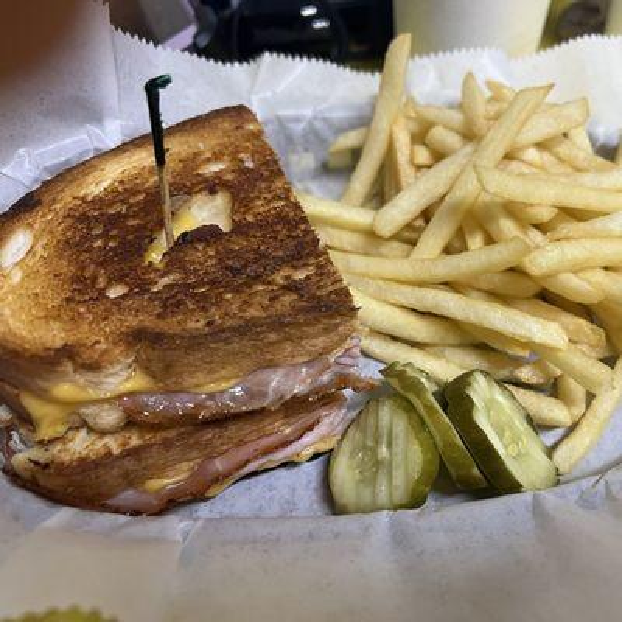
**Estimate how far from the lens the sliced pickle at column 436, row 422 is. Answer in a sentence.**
In this image, the depth of the sliced pickle at column 436, row 422 is roughly 36.2 centimeters.

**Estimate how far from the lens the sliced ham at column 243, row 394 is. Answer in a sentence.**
In this image, the depth of the sliced ham at column 243, row 394 is roughly 35.8 centimeters.

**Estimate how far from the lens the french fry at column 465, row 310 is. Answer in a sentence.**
In this image, the depth of the french fry at column 465, row 310 is roughly 37.8 centimeters.

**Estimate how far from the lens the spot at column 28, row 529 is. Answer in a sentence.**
In this image, the depth of the spot at column 28, row 529 is roughly 33.3 centimeters.

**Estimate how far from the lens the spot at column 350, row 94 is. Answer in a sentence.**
In this image, the depth of the spot at column 350, row 94 is roughly 47.8 centimeters.

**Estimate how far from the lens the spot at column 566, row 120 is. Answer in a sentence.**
In this image, the depth of the spot at column 566, row 120 is roughly 42.0 centimeters.

